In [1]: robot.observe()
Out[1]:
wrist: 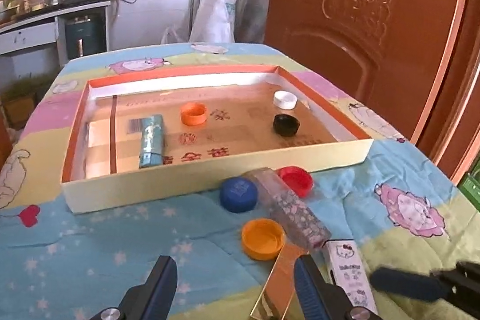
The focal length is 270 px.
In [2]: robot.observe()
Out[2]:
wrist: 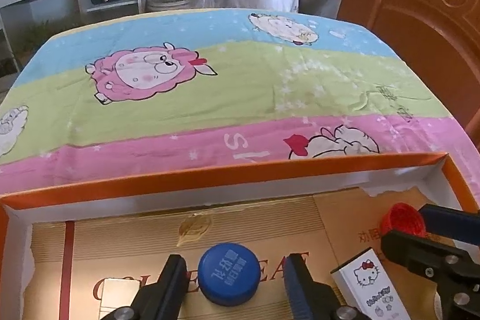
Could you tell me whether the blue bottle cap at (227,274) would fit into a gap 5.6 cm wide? Yes
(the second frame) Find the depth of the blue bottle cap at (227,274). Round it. About 12 cm
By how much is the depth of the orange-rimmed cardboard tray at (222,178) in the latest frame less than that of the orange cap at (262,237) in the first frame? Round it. 5 cm
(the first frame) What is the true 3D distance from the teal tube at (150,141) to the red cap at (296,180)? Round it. About 14 cm
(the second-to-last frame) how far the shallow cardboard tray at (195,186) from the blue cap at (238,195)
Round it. About 4 cm
